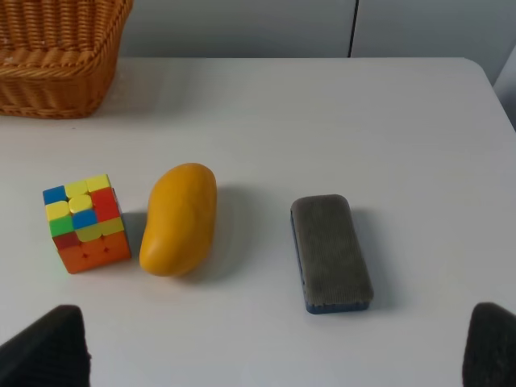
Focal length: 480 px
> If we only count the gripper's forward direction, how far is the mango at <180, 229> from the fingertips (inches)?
About 10.2 inches.
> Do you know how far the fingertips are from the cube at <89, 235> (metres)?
roughly 0.315 metres
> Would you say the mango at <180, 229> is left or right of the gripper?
The answer is left.
